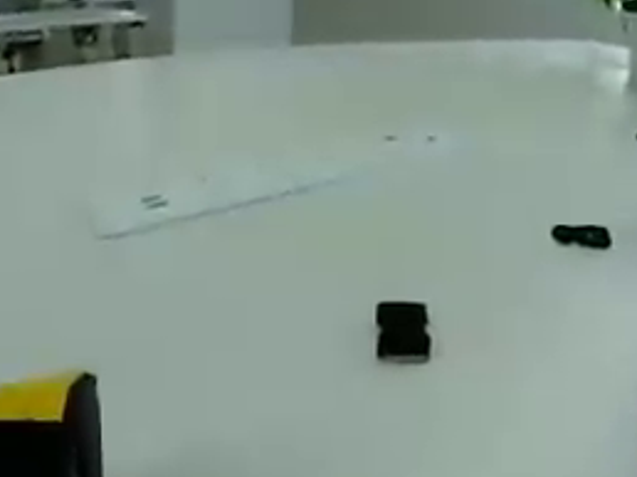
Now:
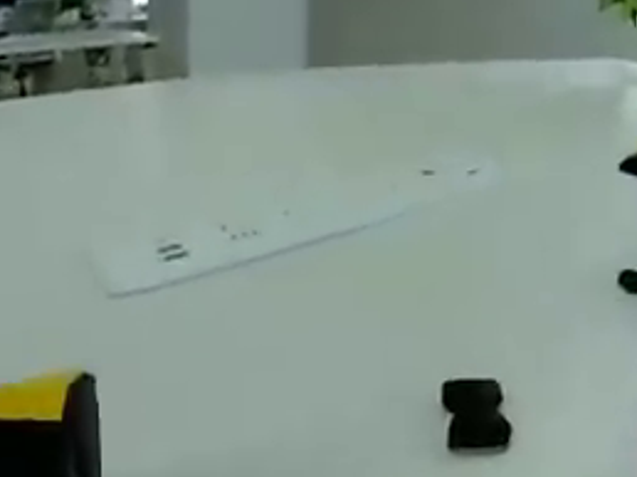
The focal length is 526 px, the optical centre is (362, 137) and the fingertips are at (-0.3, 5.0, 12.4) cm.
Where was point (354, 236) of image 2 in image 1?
[326, 188]
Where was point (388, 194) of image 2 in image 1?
[363, 157]
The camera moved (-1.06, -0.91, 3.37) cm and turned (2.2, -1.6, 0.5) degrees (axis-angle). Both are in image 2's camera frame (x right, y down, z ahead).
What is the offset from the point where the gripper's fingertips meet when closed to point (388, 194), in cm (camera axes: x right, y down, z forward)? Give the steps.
Match in image 1: (363, 157)
Lens distortion: small
Corrected for the turn = (363, 157) rotated by (-2.2, 1.6, -0.5) degrees = (378, 177)
Shift in y = 177 - 194 = -17 px
Pixels from centre = 177 - 137 = 40 px
Depth = (focal length × move down - pixels from centre × move ahead) / shift = (526 × (-0.91) - 40 × 3.37) / (-17) = (-478.66 - 134.8) / (-17) = -613.46 / (-17) = 36.1 cm
Right of the camera = (x - centre x) × depth / focal length = (388 - 362) × 36.1 / 526 = 1.8 cm
Down from the camera = (y - centre y) × depth / focal length = (194 - 137) × 36.1 / 526 = 3.9 cm
From the fingertips = (right, down, depth) - fingertips = (1.8, 3.9, 36.1) - (-0.3, 5.0, 12.4) = (2.1, -1.1, 23.7) cm
Between the fingers? no
